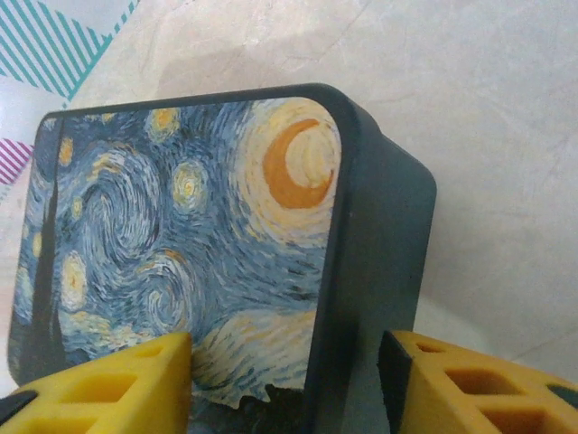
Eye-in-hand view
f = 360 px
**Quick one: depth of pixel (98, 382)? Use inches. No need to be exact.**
Approximately 3 in.

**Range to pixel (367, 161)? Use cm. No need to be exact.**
Roughly 8 cm from the viewpoint.

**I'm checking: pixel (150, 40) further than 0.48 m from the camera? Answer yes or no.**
No

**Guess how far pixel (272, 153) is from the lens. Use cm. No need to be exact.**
Maybe 9 cm.

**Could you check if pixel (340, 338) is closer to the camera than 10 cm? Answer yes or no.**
Yes

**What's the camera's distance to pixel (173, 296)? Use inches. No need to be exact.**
4 in.

